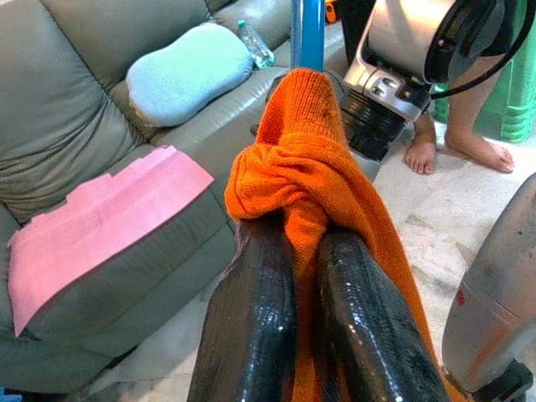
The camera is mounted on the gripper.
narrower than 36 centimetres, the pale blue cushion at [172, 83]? Yes.
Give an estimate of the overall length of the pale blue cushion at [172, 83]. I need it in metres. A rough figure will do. It measures roughly 0.44 metres.
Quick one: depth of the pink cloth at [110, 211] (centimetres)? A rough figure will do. I'd estimate 91 centimetres.
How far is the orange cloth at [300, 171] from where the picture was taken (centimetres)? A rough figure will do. Somewhere near 8 centimetres.
